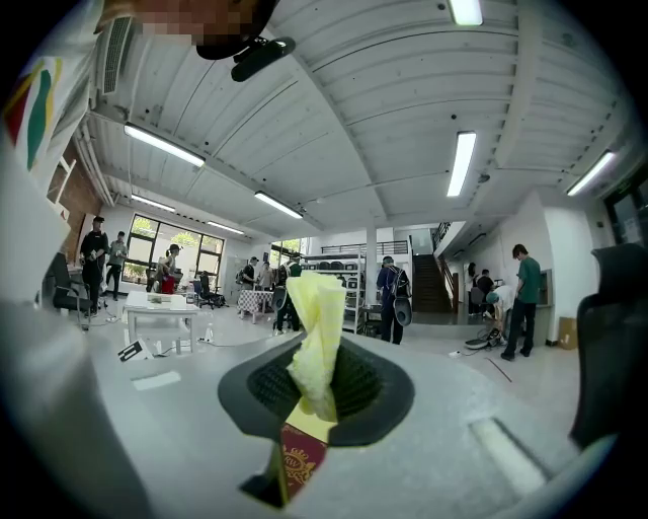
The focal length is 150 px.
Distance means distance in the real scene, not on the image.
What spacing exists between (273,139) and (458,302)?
5850mm

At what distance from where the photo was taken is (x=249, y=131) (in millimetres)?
1473

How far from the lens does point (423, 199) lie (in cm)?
257.7

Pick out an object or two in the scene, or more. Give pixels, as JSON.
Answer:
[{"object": "book", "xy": [298, 461]}, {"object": "cloth", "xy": [315, 341]}]

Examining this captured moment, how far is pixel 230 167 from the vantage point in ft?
6.801

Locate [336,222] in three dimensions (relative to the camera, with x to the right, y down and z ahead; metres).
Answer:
(0.395, -0.890, 4.073)

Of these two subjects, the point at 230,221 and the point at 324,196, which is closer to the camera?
the point at 324,196

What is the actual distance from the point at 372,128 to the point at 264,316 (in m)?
4.494

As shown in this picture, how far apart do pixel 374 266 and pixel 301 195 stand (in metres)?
2.237

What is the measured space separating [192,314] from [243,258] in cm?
471.3

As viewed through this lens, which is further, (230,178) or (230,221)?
(230,221)

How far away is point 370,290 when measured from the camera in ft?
10.878

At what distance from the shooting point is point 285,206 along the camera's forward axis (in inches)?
106.73

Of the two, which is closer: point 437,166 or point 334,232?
point 437,166

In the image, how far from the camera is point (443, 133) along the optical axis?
1.203 m

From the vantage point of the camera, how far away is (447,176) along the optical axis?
1.857 metres

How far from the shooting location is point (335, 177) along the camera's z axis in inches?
92.70

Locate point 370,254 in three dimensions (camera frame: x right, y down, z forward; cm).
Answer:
(113.2, -0.5, 349.6)
